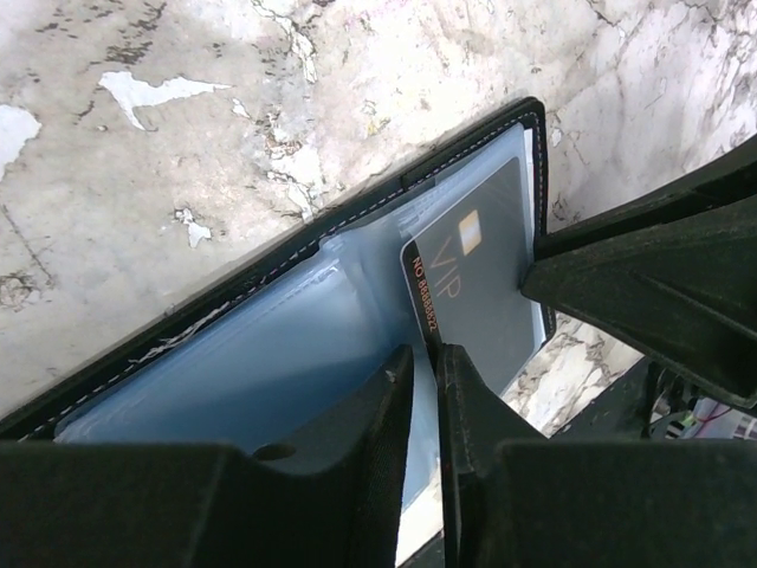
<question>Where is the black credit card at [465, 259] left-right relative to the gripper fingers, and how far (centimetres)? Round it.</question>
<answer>1 cm to the right.</answer>
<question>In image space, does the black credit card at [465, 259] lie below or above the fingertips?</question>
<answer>Above.</answer>
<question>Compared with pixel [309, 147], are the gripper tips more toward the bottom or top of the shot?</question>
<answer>Bottom.</answer>
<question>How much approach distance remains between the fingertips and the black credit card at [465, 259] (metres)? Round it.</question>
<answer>0.02 m.</answer>
